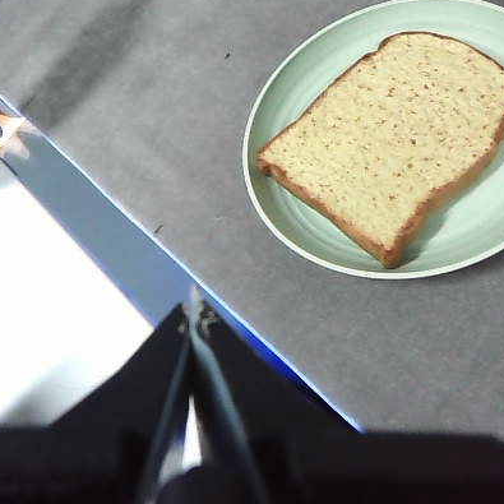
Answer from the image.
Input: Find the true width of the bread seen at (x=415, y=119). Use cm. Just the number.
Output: 14
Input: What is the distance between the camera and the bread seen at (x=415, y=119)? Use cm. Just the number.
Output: 36
